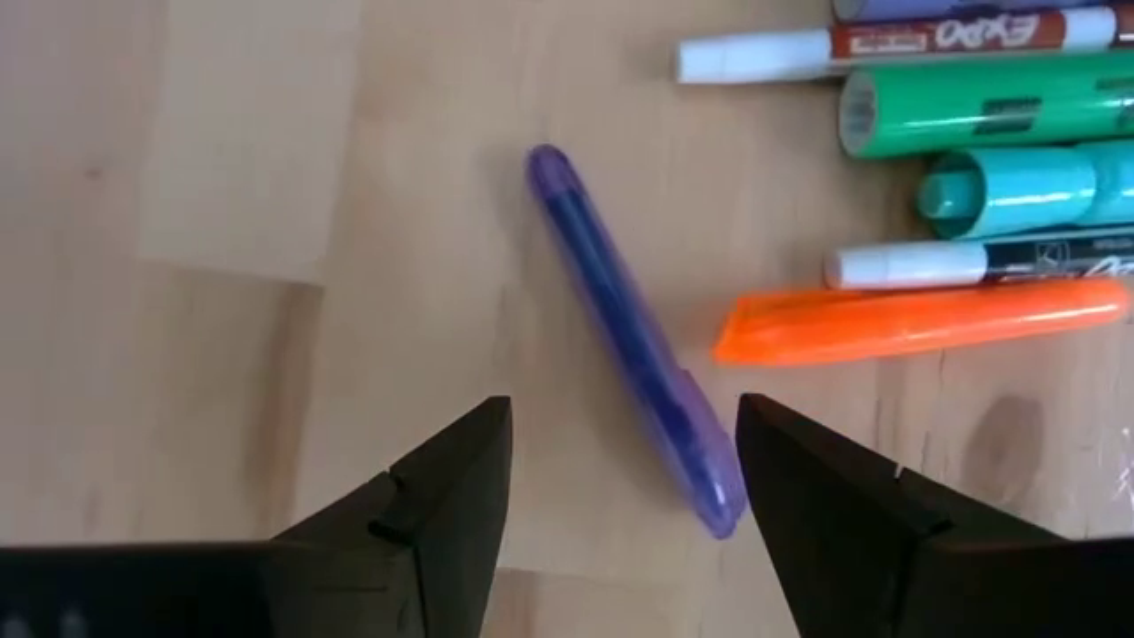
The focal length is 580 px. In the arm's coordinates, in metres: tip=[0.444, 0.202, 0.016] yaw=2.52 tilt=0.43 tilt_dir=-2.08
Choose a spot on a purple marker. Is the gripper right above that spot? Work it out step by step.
Purple marker: at (631, 337)
Spot straight below the gripper: (628, 410)
Offset right in the image ≈ 0.000 m
Offset up in the image ≈ 0.015 m
Image right, in the arm's axes = (cos(yaw), sin(yaw)) = (cos(2.52), sin(2.52)) = (-0.813, 0.582)
Image up, in the arm's axes = (-sin(yaw), cos(yaw)) = (-0.582, -0.813)
Move = offset right × image right + offset up × image up = 0.000 × (-0.813, 0.582) + 0.015 × (-0.582, -0.813) = (-0.009, -0.012) m
New position = tip + move = (0.444, 0.202) + (-0.009, -0.012) = (0.435, 0.190) m
Length of the move = √((-0.009)² + (-0.012)²) = 0.015 m
Lined up (within 0.02 m)? 0.015 < 0.02, so yes
